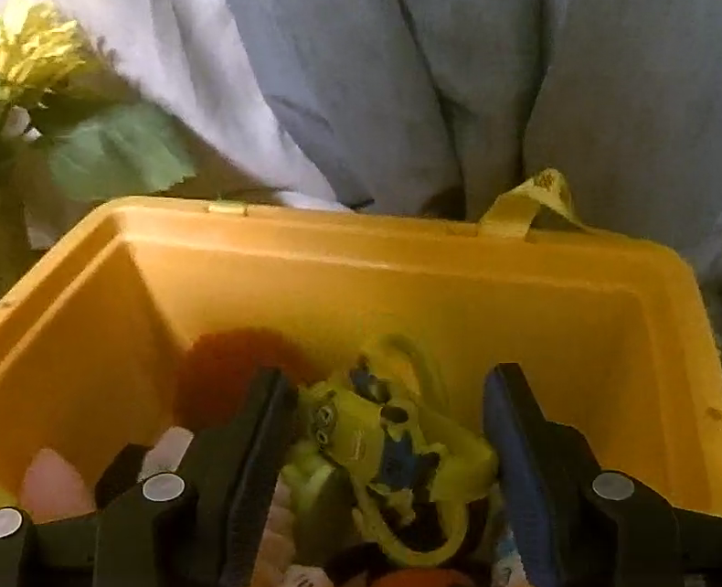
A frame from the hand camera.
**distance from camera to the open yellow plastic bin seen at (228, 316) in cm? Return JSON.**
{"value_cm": 29.5}

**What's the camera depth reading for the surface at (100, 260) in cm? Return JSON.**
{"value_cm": 26.6}

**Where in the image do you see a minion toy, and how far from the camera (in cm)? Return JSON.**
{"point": [378, 440], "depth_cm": 10.7}

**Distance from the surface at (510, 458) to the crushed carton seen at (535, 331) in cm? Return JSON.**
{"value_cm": null}

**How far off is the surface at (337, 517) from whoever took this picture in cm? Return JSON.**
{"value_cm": 23.0}

